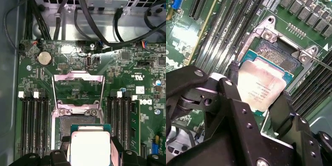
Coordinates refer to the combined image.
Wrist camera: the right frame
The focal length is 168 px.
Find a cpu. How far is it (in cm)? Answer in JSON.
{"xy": [261, 88], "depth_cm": 14.5}
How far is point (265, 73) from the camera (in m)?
0.14
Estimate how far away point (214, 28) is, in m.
0.17
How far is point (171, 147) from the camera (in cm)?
28.8
